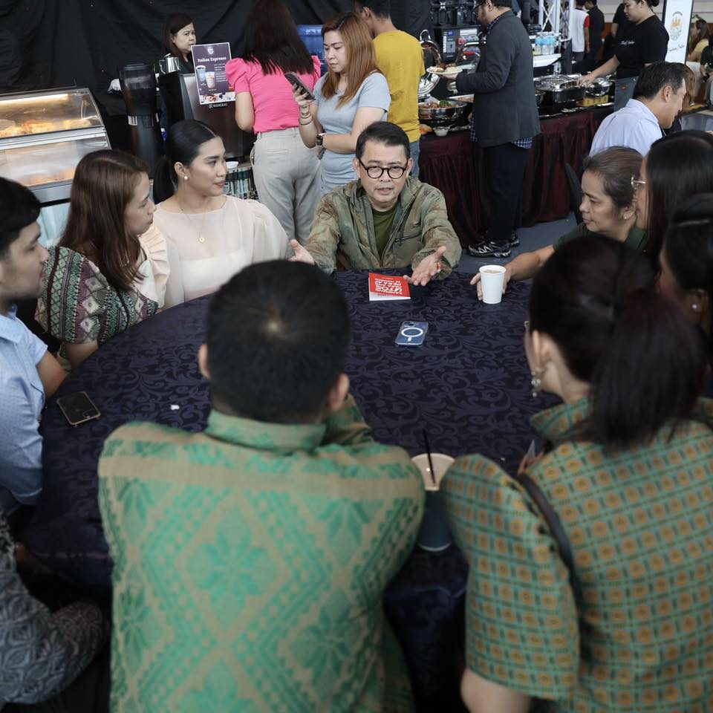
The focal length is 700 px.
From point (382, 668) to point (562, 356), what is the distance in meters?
0.54

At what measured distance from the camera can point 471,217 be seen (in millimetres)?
4828

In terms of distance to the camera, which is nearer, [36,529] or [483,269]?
[36,529]

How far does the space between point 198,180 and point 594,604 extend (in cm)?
208

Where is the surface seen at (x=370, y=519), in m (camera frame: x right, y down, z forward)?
(0.02, 0.21, 0.92)

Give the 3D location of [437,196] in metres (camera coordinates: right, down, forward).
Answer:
(0.30, -0.60, 2.63)

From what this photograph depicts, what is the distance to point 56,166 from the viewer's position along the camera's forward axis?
3881mm

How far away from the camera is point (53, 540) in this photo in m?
1.27

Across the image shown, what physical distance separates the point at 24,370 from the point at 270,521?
1102 mm

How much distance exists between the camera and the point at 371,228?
2.63m

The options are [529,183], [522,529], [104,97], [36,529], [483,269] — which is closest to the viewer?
[522,529]

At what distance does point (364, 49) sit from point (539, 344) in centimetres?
271

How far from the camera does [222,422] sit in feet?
3.13

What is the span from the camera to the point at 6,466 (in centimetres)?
159

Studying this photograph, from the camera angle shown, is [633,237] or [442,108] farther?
[442,108]

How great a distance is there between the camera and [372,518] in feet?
3.03

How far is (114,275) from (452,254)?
1.09 meters

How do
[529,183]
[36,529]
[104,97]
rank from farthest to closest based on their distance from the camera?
[104,97] > [529,183] > [36,529]

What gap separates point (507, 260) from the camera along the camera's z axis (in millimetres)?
4570

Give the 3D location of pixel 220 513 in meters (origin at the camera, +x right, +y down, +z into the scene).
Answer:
(-0.17, 0.20, 0.89)

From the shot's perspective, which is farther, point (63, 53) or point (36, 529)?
point (63, 53)

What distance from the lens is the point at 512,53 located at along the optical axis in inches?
157

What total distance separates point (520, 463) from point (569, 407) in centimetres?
35
